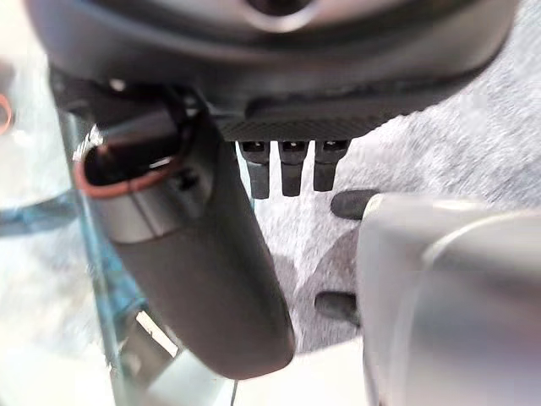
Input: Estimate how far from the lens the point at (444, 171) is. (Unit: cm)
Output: 50.4 cm
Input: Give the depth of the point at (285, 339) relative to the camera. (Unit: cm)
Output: 9.7 cm
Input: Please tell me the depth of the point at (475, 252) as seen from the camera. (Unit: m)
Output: 0.120 m
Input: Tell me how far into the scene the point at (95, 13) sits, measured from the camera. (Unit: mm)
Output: 40 mm
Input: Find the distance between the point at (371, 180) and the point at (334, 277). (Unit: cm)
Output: 23.4 cm
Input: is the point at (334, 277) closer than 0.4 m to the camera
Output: no
